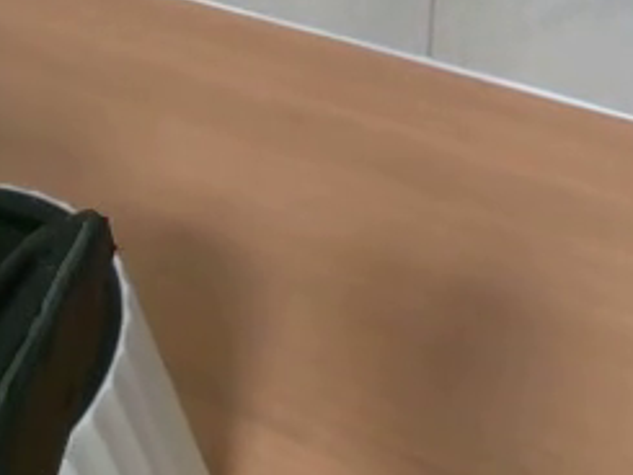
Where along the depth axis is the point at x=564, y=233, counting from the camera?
558 millimeters
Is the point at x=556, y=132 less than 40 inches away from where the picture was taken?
yes
